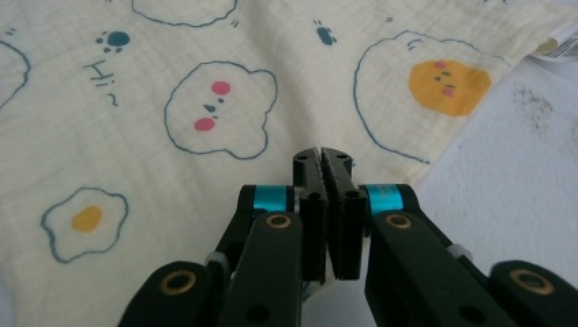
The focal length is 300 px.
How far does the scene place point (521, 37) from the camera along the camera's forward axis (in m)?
0.154

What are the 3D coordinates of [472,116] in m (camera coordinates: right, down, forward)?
(0.081, -0.021, 0.130)

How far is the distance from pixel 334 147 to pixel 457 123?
0.056 meters

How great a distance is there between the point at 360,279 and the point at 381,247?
0.022 metres

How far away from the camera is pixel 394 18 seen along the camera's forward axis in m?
0.159

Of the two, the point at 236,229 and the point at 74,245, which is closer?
the point at 236,229

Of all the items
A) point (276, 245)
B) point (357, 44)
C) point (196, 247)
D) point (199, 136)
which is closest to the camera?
point (276, 245)

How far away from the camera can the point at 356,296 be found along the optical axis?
0.286 feet

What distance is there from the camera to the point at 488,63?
0.145 meters

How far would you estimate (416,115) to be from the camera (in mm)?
130

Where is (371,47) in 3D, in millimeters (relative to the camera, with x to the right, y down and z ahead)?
(42, -59, 149)

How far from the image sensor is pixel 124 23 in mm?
155

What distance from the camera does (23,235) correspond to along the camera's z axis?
10.4 centimetres

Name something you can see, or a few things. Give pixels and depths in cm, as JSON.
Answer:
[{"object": "cloth", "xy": [205, 102], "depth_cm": 13.2}]

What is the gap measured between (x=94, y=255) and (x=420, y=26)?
7.11 inches

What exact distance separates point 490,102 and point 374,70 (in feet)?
0.177

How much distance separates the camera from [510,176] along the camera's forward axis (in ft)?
0.384

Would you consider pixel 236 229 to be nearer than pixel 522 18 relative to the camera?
Yes
